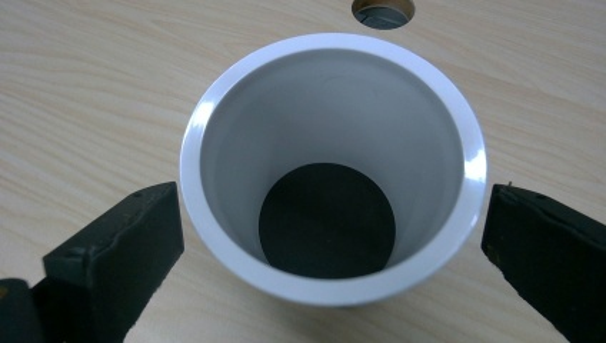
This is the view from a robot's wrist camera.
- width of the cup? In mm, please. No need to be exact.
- 105 mm
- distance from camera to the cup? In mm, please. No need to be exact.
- 187 mm
